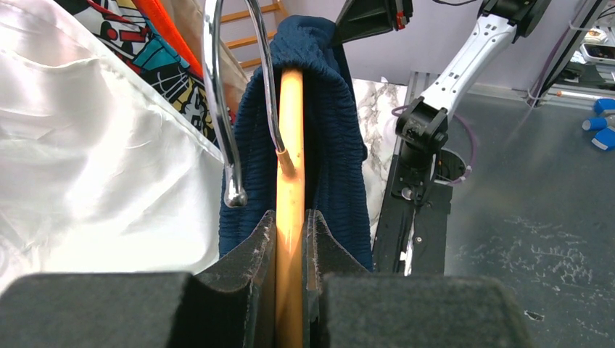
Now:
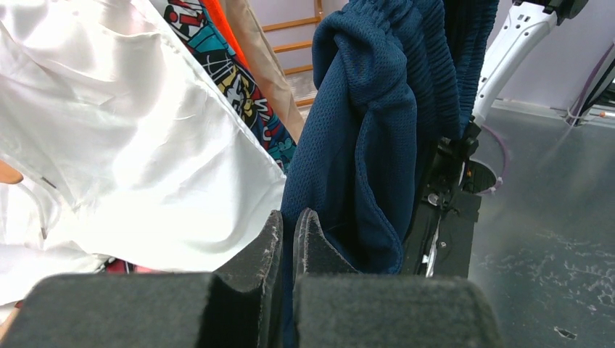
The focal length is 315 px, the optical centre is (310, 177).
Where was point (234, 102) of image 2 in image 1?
[194, 118]
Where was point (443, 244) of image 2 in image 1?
[419, 239]
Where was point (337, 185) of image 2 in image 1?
moved
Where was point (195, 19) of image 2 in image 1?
[138, 34]
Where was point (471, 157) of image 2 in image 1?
[441, 148]
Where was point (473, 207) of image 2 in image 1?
[445, 199]
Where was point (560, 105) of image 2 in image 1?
[521, 86]
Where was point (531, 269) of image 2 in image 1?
[502, 256]
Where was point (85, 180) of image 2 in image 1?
[32, 220]
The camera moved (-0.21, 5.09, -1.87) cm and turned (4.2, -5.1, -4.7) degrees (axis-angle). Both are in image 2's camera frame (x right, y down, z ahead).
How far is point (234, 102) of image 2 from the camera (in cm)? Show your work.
Same point in image 1: (194, 118)
Lens distortion: small
With the camera's turn undone = (194, 118) rotated by (-4.2, 5.1, 4.7) degrees = (230, 135)
Disparity in y = 135 - 102 = 33 px
Pixels from centre = 135 - 177 = -42 px
Depth = (focal length * move down - pixels from centre * move ahead) / disparity = (315 * 5.09 - (-42) * (-1.87)) / 33 = (1603.35 - 78.54) / 33 = 1524.81 / 33 = 46.2 cm
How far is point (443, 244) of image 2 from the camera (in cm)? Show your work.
Same point in image 1: (419, 239)
Lens distortion: small
With the camera's turn undone = (419, 239) rotated by (-4.2, 5.1, 4.7) degrees = (447, 277)
Disparity in y = 277 - 244 = 33 px
Pixels from centre = 277 - 177 = 100 px
Depth = (focal length * move down - pixels from centre * move ahead) / disparity = (315 * 5.09 - 100 * (-1.87)) / 33 = (1603.35 - (-187)) / 33 = 1790.35 / 33 = 54.3 cm
